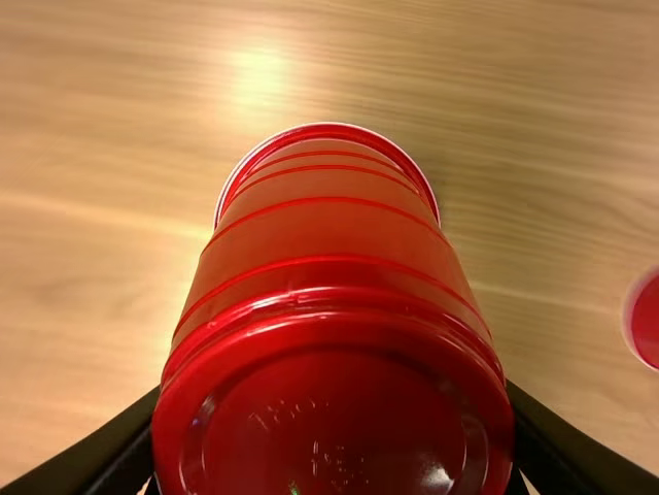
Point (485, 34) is 0 cm above the table.
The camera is 33 cm above the table.
